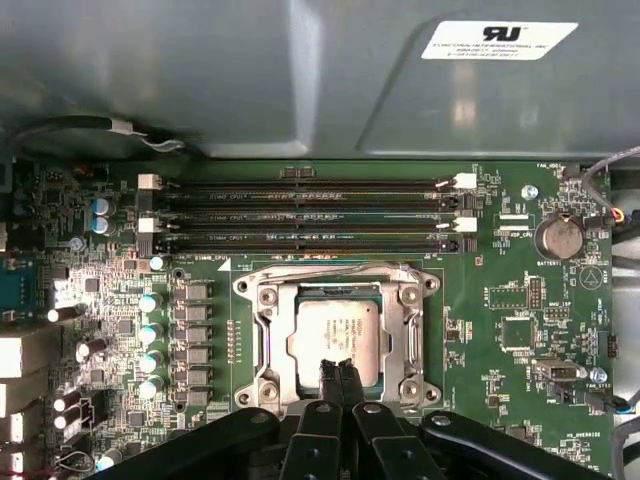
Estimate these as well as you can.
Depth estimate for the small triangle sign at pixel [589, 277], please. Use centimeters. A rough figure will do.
About 21 centimeters.
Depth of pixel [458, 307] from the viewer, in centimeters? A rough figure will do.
About 20 centimeters.
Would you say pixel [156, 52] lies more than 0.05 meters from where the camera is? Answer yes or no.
Yes.
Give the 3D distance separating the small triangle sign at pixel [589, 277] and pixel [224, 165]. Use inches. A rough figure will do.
About 8 inches.
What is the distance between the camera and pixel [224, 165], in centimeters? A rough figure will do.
About 20 centimeters.
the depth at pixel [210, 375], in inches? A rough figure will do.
About 8 inches.
